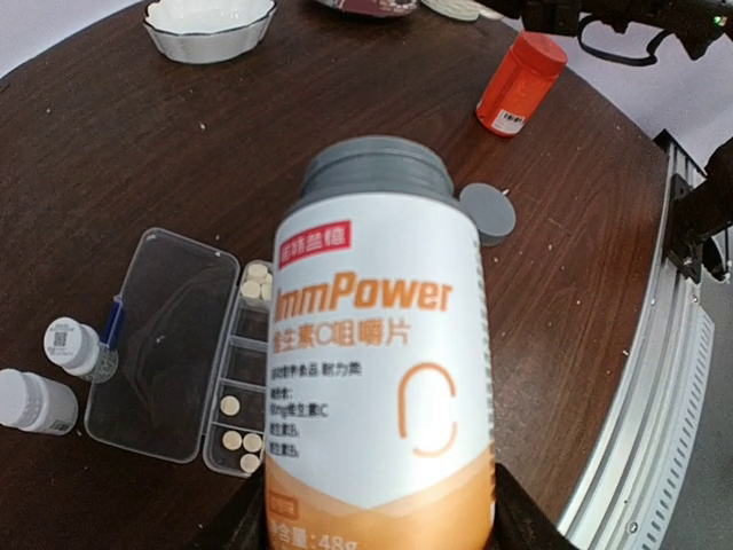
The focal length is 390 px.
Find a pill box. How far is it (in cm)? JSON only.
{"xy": [184, 331], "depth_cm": 22.0}
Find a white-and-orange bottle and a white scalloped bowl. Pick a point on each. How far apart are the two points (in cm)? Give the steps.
White-and-orange bottle: pixel (380, 418), depth ≈ 6.2 cm
White scalloped bowl: pixel (218, 23), depth ≈ 33.6 cm
Difference in the image plane ≈ 36.1 cm
Depth difference = 33.6 - 6.2 = 27.4 cm
Straight-line distance = sqrt(difference in the image plane^2 + depth difference^2) = sqrt(36.1^2 + 27.4^2) = 45.3 cm
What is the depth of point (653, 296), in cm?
33.7
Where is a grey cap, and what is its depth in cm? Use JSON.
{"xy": [485, 203], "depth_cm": 29.6}
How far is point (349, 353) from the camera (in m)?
0.066
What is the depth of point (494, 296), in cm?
28.4
